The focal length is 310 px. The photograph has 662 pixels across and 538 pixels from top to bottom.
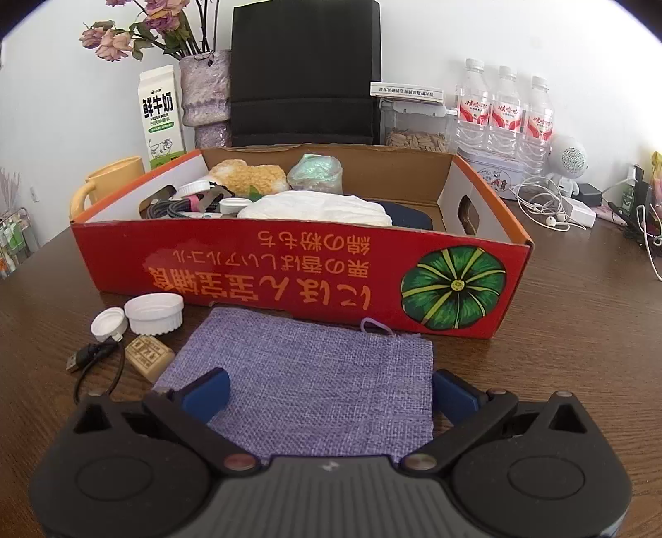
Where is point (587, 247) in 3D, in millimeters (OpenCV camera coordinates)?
(340, -69, 299)

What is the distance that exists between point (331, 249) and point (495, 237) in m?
0.111

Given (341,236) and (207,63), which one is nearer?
(341,236)

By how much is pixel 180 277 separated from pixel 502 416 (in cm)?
19.6

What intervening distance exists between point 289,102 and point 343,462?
0.521 meters

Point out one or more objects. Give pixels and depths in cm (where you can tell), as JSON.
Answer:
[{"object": "red cardboard box", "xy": [265, 265], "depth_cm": 17.0}, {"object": "black USB cable", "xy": [93, 358]}, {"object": "small white cap", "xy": [109, 324], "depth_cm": 17.7}, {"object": "ribbed white lid", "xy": [154, 313], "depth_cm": 16.6}, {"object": "purple cloth pouch", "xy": [315, 373], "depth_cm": 14.7}, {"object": "tan block", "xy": [149, 357], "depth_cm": 15.3}]

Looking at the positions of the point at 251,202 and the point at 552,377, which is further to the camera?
the point at 251,202

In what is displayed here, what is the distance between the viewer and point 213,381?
0.368 feet

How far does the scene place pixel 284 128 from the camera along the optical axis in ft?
1.508

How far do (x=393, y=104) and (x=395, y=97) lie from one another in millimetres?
35

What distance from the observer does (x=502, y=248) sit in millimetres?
138

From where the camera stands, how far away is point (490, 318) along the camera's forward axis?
0.168 metres

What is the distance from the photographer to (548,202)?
0.386 m

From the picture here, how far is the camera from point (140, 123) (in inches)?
23.86

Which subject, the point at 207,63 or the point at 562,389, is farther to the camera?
the point at 207,63

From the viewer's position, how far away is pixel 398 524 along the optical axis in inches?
1.54

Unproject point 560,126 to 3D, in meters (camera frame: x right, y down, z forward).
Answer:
(0.435, -0.330, 0.393)

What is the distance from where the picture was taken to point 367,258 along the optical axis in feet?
0.513
